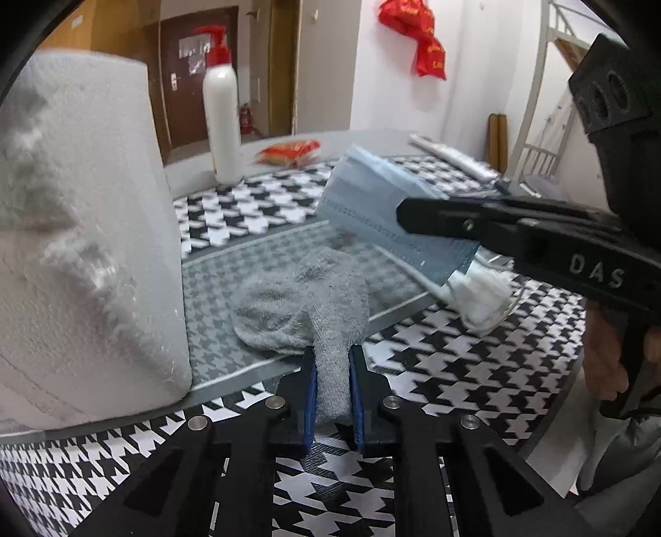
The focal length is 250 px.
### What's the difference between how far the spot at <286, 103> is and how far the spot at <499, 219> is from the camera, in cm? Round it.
201 cm

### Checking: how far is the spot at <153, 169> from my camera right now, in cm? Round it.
13 cm

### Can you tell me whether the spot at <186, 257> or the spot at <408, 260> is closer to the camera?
the spot at <408, 260>

